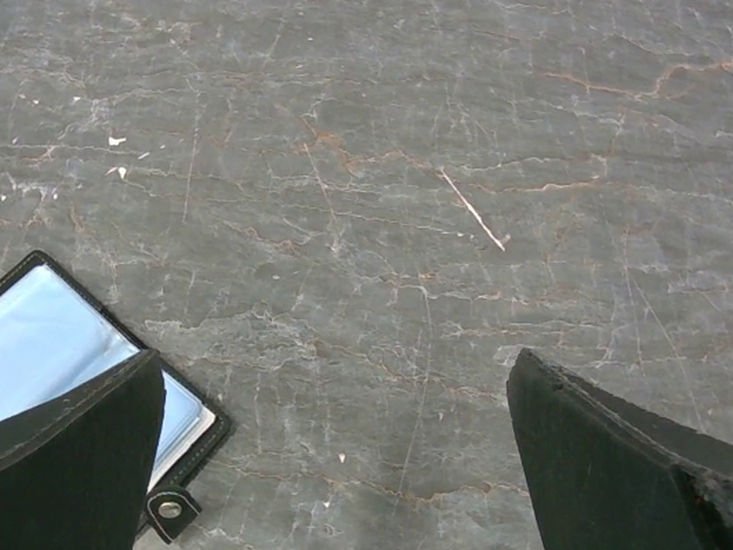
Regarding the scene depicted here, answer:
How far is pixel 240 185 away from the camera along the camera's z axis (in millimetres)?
371

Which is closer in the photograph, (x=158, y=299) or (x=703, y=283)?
(x=158, y=299)

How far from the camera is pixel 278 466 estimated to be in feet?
0.985

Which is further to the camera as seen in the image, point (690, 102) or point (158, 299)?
point (690, 102)

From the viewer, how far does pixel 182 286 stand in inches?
13.36

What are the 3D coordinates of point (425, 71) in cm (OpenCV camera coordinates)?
(4.1, -14.3, 42.5)

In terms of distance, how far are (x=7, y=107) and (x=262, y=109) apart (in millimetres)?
168

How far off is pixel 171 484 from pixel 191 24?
0.319 meters

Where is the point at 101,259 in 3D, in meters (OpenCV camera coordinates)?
(-0.155, -0.009, 0.343)

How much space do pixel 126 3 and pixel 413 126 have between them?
0.232 m

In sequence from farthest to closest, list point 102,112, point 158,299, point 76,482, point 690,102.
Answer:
point 690,102
point 102,112
point 158,299
point 76,482

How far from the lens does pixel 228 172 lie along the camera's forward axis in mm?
376

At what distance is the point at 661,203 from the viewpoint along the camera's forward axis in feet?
1.281

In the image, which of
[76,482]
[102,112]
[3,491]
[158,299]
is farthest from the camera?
[102,112]

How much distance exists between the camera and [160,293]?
33.6 cm

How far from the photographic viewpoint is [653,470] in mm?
80

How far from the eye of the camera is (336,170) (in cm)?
38.2

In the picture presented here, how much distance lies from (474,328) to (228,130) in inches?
7.95

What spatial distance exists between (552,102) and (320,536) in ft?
1.045

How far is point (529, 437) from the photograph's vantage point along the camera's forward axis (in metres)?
0.133

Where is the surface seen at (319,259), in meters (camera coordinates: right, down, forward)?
(-0.028, -0.009, 0.354)

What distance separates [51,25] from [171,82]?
104mm
